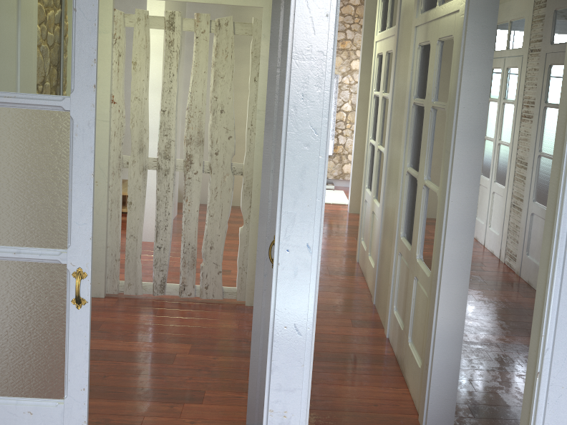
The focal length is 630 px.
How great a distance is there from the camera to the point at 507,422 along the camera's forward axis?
338cm

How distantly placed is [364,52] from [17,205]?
21.8 ft

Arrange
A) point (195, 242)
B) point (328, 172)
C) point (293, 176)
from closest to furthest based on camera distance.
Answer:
1. point (293, 176)
2. point (195, 242)
3. point (328, 172)

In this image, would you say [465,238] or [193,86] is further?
[193,86]

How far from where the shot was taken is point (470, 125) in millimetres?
2907

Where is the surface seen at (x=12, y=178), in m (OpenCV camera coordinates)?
(-0.75, -0.10, 1.78)

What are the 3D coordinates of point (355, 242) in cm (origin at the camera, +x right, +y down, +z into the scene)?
(77, 32, 682)

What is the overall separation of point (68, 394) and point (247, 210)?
2880mm

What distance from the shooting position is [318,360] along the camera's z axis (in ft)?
13.1

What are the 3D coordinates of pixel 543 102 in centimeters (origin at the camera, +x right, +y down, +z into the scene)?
(233, -98, 555)

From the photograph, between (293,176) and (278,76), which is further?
(278,76)

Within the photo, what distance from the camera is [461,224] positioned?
3007 millimetres

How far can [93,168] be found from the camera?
1.76 metres

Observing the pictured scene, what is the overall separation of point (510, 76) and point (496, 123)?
554 mm

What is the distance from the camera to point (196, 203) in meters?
4.69

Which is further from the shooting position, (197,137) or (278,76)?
(197,137)

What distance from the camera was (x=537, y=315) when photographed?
1.94 m

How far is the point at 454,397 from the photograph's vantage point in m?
3.19

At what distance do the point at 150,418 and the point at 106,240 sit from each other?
71.1 inches

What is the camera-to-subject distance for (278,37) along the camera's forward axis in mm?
2827

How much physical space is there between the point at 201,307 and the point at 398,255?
152cm

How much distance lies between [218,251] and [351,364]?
1.38 meters

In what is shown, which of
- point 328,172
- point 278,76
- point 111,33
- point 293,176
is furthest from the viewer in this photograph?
point 328,172
